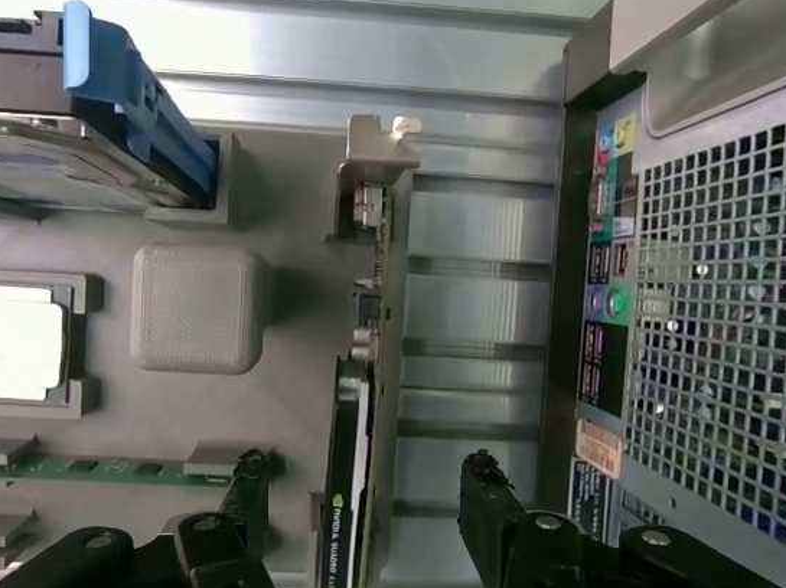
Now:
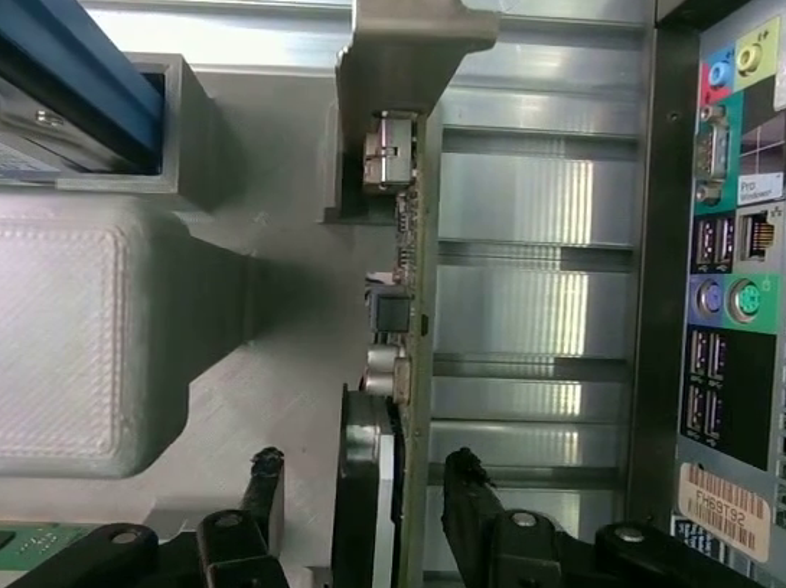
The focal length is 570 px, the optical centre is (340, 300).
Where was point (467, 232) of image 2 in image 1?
[430, 250]
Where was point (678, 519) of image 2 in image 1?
[576, 460]
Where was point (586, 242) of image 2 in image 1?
[517, 259]
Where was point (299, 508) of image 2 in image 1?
[301, 451]
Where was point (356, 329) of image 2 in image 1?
[346, 317]
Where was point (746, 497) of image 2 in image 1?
[610, 437]
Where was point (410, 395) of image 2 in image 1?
[378, 356]
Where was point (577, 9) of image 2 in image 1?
[513, 87]
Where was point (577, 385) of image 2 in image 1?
[508, 364]
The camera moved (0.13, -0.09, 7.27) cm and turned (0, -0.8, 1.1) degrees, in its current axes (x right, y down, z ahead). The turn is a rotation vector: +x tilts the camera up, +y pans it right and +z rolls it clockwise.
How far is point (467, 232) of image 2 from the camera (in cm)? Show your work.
Match in image 1: (430, 250)
Lens distortion: small
Without the rotation = (430, 250) rotated by (0, 0.8, -1.1) degrees = (437, 248)
Shift in x = 437 - 467 = -30 px
Pixels from centre = 437 - 340 = 97 px
Depth = (focal length * move right - pixels from centre * move ahead) / shift = (570 * 0.13 - 97 * 7.27) / (-30) = (74.1 - 705.19) / (-30) = -631.09 / (-30) = 21.0 cm
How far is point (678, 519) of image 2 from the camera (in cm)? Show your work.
Match in image 1: (576, 460)
Lens distortion: small
Without the rotation = (576, 460) rotated by (0, 0.8, -1.1) degrees = (588, 456)
Shift in x = 588 - 678 = -90 px
Pixels from centre = 588 - 340 = 248 px
Depth = (focal length * move right - pixels from centre * move ahead) / shift = (570 * 0.13 - 248 * 7.27) / (-90) = (74.1 - 1802.96) / (-90) = -1728.86 / (-90) = 19.2 cm
